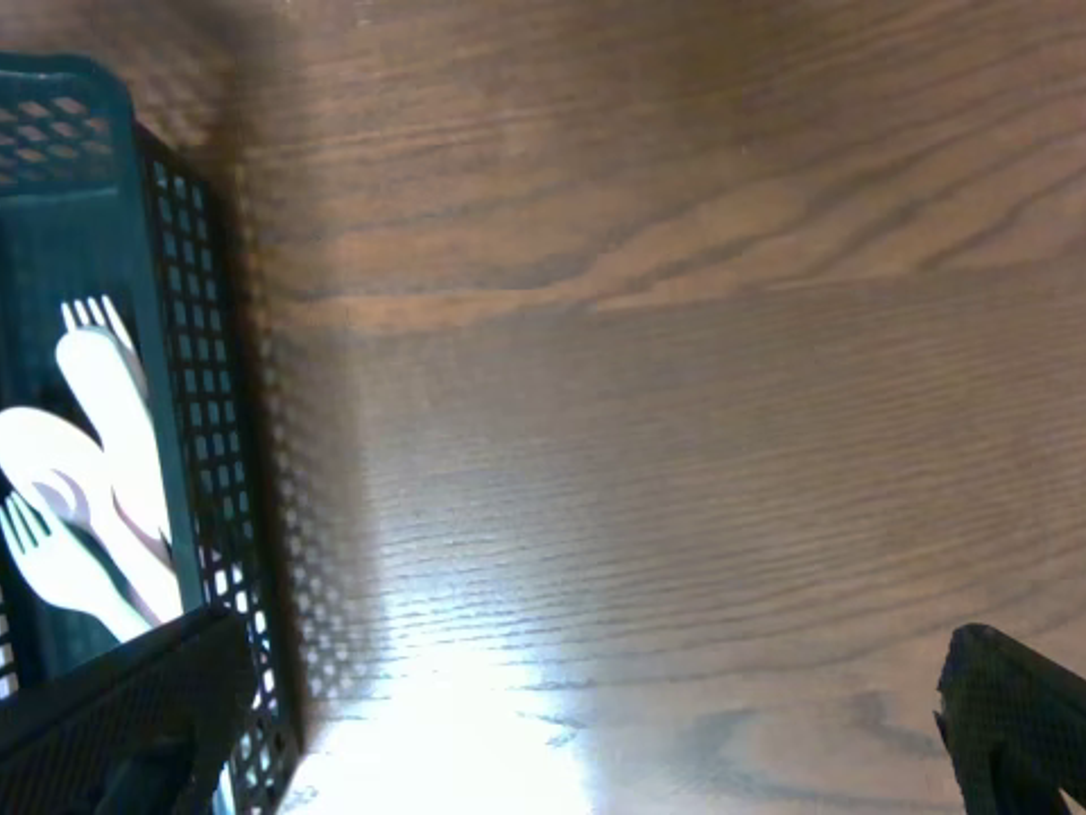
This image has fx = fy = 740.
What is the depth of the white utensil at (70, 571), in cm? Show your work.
True size: about 2.5 cm
Edge pixels: (43, 596), (90, 553)
Size in the image = sqrt((90 - 43)^2 + (596 - 553)^2) = 64 px
Distance from the camera = focal length * true size / size in the image = 740 * 2.5 / 64 = 28.9 cm
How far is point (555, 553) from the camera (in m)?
0.318
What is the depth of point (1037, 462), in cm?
31.8
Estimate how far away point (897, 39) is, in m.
0.312
